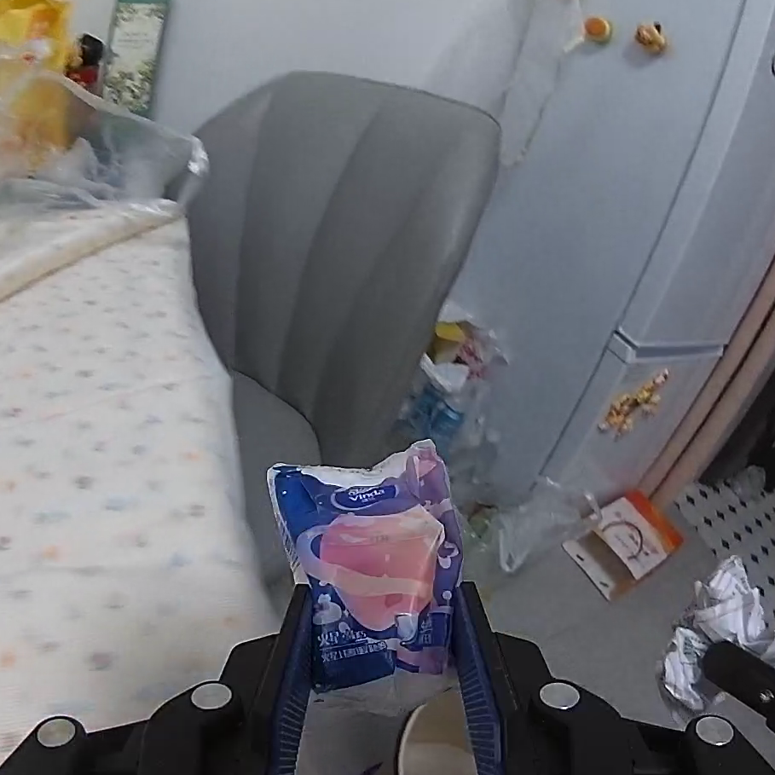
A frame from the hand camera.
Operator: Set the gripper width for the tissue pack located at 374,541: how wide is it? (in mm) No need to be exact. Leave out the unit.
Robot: 41
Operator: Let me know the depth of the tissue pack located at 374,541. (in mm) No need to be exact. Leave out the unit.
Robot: 127
